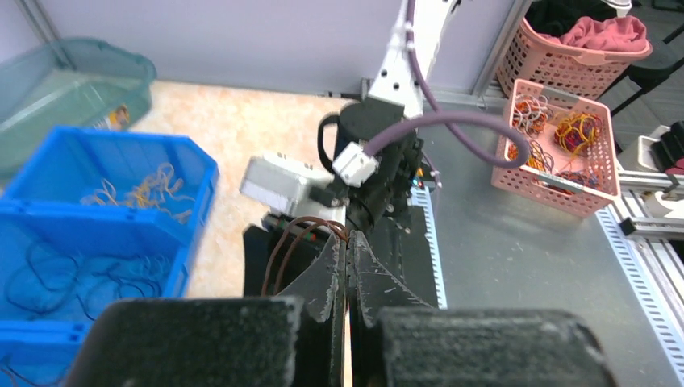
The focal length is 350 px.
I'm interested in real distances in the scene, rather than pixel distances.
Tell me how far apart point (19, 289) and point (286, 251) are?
1.545ft

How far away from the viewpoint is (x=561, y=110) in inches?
31.42

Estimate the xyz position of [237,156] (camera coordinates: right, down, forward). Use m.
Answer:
(-0.217, -0.073, 0.688)

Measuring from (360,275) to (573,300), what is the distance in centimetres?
63.0

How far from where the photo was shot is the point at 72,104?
2.389ft

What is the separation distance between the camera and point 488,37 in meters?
0.779

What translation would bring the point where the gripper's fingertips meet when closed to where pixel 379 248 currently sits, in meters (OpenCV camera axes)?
(0.054, 0.075, 0.446)

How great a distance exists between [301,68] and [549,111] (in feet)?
1.957

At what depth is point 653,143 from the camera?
5.602 feet

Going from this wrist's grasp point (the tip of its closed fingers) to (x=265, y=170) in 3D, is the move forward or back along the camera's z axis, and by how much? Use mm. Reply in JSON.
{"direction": "forward", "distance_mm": 59}

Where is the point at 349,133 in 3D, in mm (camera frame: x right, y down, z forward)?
(2, -45, 260)

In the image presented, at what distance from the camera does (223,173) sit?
0.658 metres

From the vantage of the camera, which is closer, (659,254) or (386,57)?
(386,57)

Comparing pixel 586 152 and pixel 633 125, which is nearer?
pixel 586 152

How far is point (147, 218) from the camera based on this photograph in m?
0.459

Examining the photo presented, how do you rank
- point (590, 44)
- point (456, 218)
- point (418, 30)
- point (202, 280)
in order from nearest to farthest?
point (418, 30) < point (202, 280) < point (456, 218) < point (590, 44)

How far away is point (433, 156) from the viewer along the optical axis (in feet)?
2.443

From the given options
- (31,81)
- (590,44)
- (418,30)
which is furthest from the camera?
(590,44)

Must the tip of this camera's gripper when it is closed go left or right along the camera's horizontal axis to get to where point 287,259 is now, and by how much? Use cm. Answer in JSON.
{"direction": "left", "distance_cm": 4.2}

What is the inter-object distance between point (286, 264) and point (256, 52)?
0.705m

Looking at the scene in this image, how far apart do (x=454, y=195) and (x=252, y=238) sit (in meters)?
0.518

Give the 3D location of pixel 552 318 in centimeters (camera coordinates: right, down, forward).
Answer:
(1.9, 1.2, 3.3)

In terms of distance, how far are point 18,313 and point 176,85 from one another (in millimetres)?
529

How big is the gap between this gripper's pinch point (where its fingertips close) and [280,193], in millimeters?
71

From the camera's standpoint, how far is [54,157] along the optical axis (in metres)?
0.524

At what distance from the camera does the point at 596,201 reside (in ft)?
2.061
